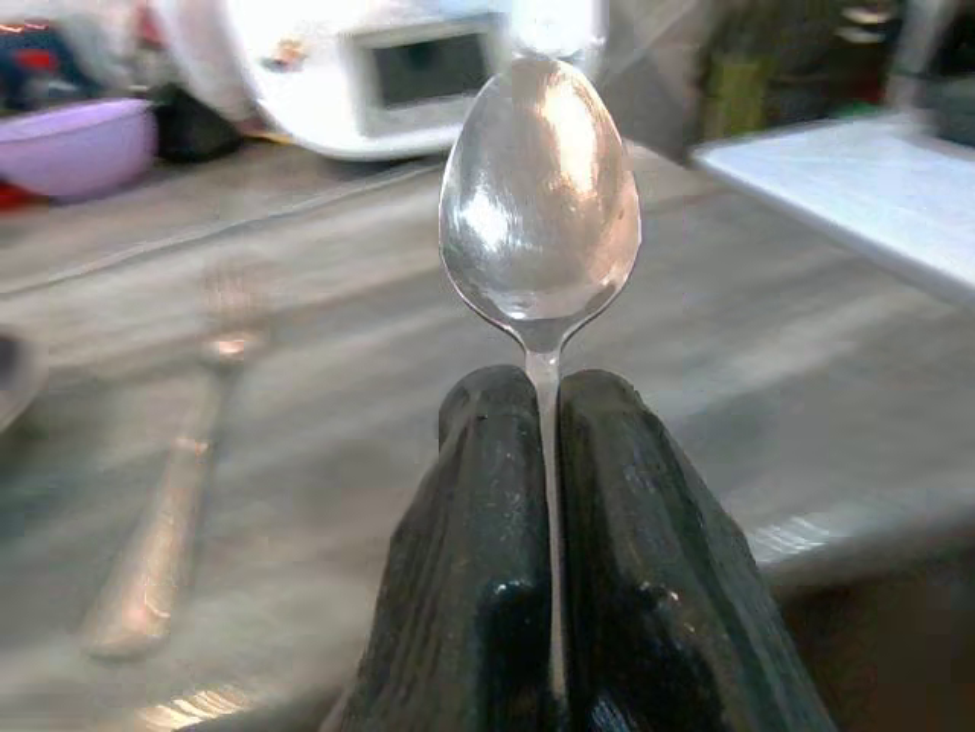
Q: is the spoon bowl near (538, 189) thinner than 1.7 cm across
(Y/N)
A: N
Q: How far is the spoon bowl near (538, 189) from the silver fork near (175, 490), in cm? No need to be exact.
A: About 16 cm.
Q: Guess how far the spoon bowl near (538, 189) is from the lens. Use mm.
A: 125 mm or so.
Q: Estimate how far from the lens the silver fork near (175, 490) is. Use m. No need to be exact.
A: It's about 0.21 m away.
